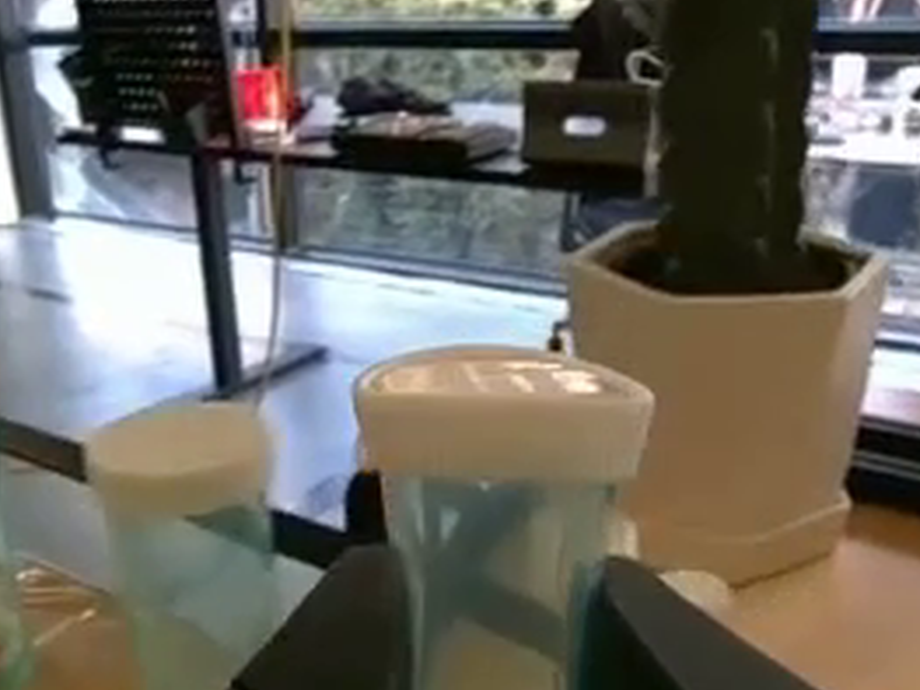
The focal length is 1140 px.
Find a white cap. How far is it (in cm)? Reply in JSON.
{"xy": [480, 411], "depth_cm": 9.1}
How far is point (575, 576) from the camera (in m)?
0.093
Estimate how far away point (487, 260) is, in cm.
363.2
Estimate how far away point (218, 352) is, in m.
3.112
